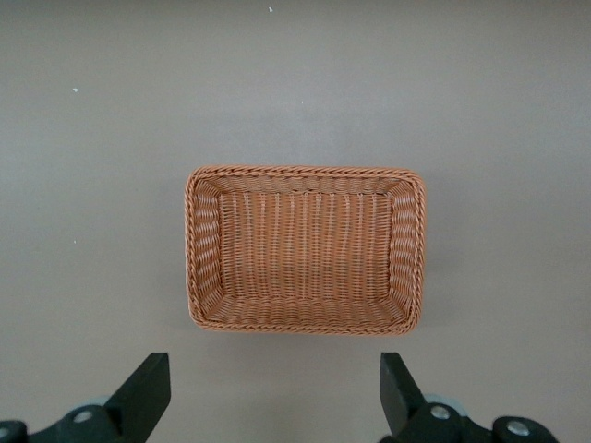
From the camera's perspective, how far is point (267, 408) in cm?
60.8

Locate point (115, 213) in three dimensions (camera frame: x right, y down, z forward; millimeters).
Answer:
(-297, -19, 579)

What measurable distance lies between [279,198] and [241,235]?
3.36 inches

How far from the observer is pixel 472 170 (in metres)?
0.556

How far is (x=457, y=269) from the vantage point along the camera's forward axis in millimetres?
574

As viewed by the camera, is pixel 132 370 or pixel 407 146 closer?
pixel 407 146

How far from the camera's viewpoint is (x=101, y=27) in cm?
54.8

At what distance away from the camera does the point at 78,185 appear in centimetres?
57.6

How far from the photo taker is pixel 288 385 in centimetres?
60.2

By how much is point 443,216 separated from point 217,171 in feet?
1.166

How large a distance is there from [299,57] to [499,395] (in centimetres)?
63.8

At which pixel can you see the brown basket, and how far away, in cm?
[208,254], 55.7 cm

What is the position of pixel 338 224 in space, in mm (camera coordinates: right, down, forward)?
(64, -1, 570)

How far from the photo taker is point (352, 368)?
1.955ft

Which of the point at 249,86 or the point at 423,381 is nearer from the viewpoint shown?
the point at 249,86

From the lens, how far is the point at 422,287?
50.8cm

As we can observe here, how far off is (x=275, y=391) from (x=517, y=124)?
1.905 ft
